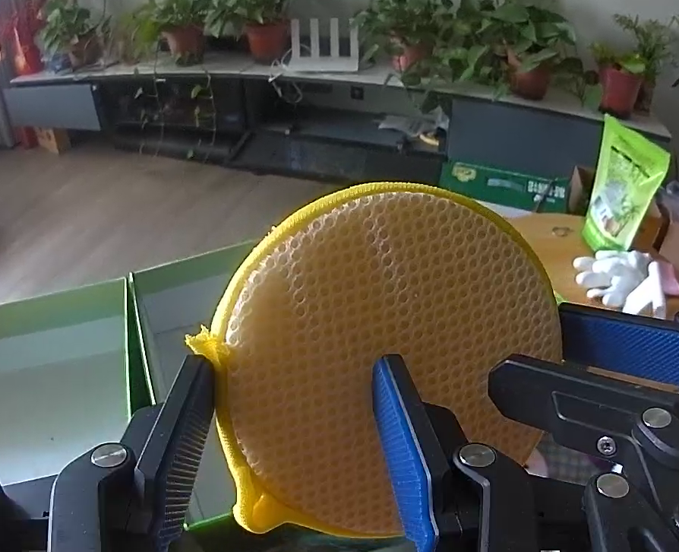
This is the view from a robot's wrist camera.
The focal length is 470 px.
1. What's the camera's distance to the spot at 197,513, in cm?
I'd say 25.1 centimetres.
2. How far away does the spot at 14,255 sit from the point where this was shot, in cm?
Maybe 132.3 centimetres.
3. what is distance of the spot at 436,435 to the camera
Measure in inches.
Close to 3.5 inches.
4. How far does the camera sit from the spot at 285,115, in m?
Roughly 1.598 metres from the viewpoint.
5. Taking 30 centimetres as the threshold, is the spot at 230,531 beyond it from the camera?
no
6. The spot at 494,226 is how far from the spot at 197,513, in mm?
Approximately 239 millimetres.
